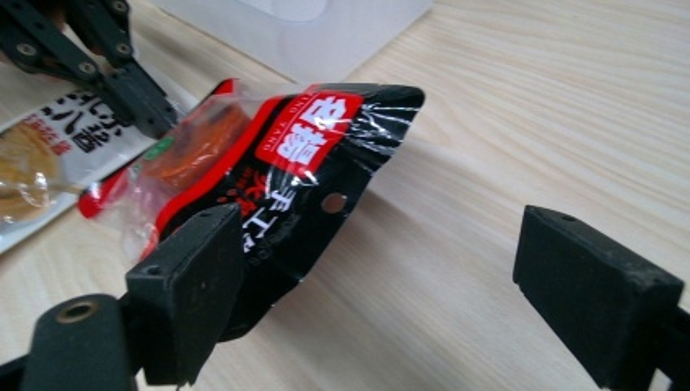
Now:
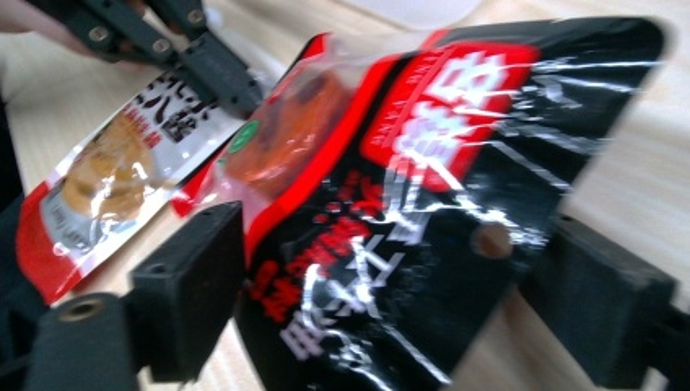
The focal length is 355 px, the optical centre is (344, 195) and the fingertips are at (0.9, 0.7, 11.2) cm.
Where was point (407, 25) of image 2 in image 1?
[295, 80]
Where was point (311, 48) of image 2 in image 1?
[222, 87]
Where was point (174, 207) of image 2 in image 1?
[80, 209]
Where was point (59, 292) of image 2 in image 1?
out of view
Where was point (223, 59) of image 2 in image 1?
[145, 87]
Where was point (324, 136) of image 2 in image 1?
[227, 146]
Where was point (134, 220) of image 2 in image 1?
[30, 221]
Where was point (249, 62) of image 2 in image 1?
[166, 92]
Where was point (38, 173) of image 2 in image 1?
out of view
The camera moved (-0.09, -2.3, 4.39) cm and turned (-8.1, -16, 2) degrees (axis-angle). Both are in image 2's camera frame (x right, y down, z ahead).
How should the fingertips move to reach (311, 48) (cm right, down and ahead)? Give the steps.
In image 1: (222, 87)
Lens distortion: small
With the camera's turn undone = (222, 87) rotated by (8.1, 16, -2) degrees = (318, 40)
Disparity in y = 40 - 48 = -8 px, too small to triangulate
Depth by eye ≈ 17.6 cm
Right of the camera = (x - centre x) × depth / focal length = (311 - 344) × 17.6 / 355 = -1.6 cm
Down from the camera = (y - centre y) × depth / focal length = (48 - 195) × 17.6 / 355 = -7.3 cm
Offset = (right, down, depth) - fingertips = (-1.6, -7.3, 17.6) - (0.9, 0.7, 11.2) = (-2.5, -8.0, 6.4) cm
Is that point where the fingertips would close? no
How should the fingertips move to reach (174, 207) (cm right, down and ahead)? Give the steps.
In image 1: (80, 209)
Lens distortion: small
With the camera's turn undone = (80, 209) rotated by (8.1, 16, -2) degrees = (210, 166)
Disparity in y = 166 - 207 = -41 px
Pixels from centre = 166 - 195 = -29 px
Depth = (focal length × move down - pixels from centre × move ahead) / disparity = (355 × (-2.3) - (-29) × 4.39) / (-41) = (-816.5 - (-127.31)) / (-41) = -689.19 / (-41) = 16.8 cm
Right of the camera = (x - centre x) × depth / focal length = (174 - 344) × 16.8 / 355 = -8.0 cm
Down from the camera = (y - centre y) × depth / focal length = (207 - 195) × 16.8 / 355 = 0.6 cm
Offset = (right, down, depth) - fingertips = (-8.0, 0.6, 16.8) - (0.9, 0.7, 11.2) = (-8.9, -0.1, 5.6) cm
Is that point where the fingertips would close? no
